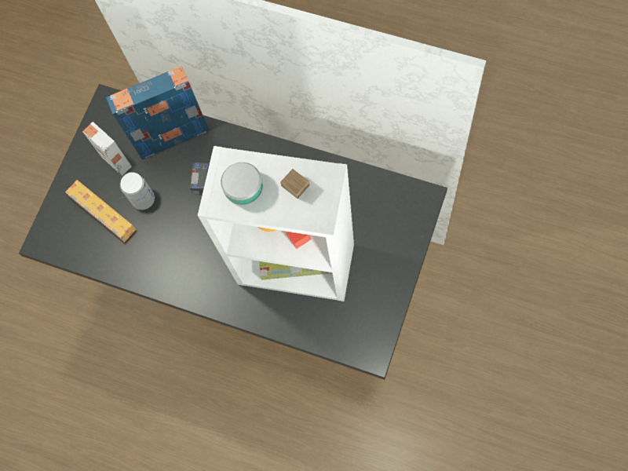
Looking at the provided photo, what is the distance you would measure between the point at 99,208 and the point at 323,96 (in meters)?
0.699

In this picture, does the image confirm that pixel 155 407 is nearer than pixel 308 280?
No

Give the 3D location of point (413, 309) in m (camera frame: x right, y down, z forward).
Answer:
(0.369, 0.275, 3.222)

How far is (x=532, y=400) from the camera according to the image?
3.085 m

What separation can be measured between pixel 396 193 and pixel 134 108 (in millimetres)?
729

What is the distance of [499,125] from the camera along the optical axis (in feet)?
11.269

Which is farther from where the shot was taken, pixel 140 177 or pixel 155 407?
pixel 155 407

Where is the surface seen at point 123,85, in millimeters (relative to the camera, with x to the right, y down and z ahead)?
(-793, -626, 3614)

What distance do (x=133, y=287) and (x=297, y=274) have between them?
1.472ft

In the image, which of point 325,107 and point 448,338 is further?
point 448,338

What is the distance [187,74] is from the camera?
264.3 cm

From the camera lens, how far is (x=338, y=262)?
77.44 inches

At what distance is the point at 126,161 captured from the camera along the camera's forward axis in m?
2.408

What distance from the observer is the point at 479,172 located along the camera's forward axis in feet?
11.080

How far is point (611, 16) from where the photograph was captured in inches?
139.94

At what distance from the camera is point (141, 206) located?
7.805 feet

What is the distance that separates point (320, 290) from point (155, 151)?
24.49 inches
